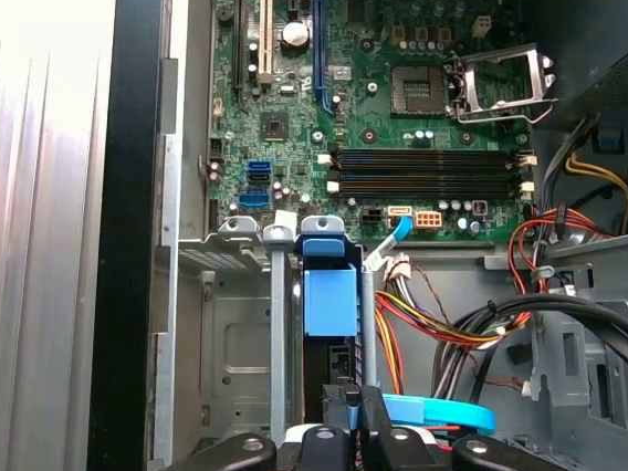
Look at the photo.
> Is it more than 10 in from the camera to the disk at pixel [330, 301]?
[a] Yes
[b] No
b
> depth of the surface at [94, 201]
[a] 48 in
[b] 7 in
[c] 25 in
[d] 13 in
d
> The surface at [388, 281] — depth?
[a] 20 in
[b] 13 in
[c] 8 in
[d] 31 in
b
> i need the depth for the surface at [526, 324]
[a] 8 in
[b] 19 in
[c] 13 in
c
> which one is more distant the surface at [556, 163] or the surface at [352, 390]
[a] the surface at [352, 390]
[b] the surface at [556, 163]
b
